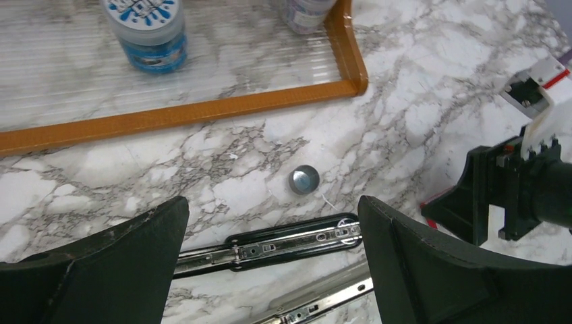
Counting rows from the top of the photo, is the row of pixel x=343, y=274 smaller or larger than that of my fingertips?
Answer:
larger
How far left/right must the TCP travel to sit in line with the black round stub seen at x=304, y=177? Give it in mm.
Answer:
right: 26
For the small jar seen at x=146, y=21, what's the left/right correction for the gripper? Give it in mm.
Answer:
left: 110
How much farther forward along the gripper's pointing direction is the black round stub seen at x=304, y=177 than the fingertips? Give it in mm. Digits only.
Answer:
124
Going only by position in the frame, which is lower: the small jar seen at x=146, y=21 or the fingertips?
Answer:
the fingertips
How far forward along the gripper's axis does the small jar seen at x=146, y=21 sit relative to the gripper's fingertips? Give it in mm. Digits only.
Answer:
166
